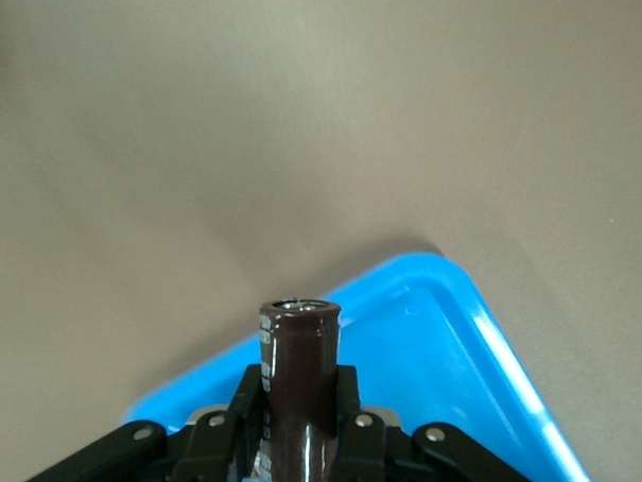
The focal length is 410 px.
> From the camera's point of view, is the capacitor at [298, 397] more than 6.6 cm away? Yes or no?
Yes
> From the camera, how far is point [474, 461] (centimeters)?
9.7 cm
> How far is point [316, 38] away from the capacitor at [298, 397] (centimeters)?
23.9 cm
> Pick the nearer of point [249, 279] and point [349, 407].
Point [349, 407]
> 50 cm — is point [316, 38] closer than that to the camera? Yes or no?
Yes
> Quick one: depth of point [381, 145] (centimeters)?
27.6 cm
